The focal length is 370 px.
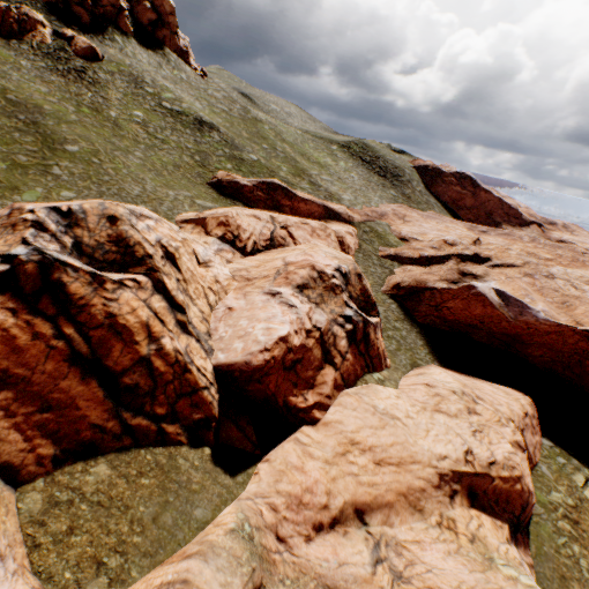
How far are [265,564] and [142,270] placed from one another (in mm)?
14083

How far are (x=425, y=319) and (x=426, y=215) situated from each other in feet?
93.3

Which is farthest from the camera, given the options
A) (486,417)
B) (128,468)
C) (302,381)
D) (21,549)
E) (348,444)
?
(486,417)

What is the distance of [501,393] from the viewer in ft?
95.1

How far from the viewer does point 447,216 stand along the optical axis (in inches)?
2741

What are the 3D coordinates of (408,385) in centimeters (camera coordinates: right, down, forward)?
(798, 646, 2644)

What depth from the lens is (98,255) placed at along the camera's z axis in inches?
689

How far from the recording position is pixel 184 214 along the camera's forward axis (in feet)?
105

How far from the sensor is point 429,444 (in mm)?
20683

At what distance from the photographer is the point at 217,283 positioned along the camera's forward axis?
24.7 metres

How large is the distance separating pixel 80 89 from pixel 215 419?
42.3m

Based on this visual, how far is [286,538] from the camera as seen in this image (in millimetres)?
15496

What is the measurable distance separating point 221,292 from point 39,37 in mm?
43939

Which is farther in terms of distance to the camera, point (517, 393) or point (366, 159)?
point (366, 159)

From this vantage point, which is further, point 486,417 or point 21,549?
point 486,417

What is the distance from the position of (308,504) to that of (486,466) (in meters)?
10.5

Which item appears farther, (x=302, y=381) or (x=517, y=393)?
(x=517, y=393)

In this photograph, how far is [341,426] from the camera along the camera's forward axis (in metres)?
19.9

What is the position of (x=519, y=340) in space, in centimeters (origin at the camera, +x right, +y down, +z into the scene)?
(2067, 428, 3534)

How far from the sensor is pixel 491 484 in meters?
19.8

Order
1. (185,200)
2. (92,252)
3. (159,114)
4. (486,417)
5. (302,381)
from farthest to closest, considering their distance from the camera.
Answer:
(159,114) > (185,200) > (486,417) > (302,381) > (92,252)

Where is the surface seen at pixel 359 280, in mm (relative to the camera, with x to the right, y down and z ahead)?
(4768, -1038, 27887)

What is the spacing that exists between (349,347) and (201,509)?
1253cm
